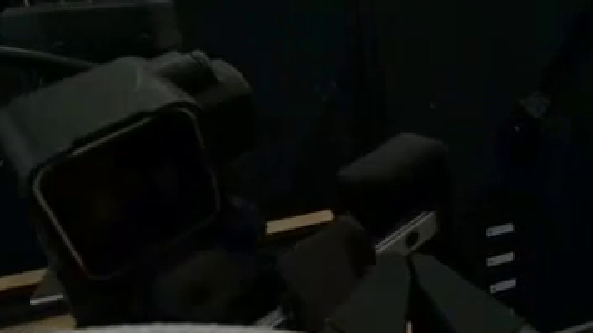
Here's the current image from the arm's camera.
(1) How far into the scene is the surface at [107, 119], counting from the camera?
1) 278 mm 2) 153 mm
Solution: 2
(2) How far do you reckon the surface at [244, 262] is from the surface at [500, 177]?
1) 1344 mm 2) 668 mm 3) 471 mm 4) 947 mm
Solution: 2
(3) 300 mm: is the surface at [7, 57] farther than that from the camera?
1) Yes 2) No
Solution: 2
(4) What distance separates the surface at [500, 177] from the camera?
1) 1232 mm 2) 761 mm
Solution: 2
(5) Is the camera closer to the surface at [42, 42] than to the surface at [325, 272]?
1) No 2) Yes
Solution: 1
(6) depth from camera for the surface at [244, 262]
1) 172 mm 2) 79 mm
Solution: 1
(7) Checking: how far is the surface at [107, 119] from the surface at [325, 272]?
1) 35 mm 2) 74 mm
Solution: 2
